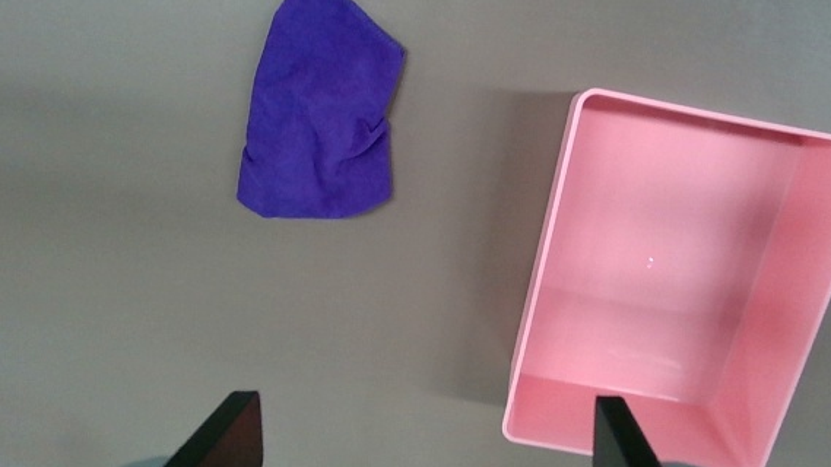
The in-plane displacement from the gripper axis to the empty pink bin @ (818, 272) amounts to 31.0 cm right and 3.7 cm down.
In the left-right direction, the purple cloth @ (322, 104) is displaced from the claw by 12.5 cm left.
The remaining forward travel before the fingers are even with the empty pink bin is 30.9 cm.
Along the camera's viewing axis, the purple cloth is 52.7 cm out.
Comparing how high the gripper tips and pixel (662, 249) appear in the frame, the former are lower.
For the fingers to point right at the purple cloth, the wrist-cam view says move up.
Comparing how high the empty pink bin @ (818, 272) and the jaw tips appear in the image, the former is higher.
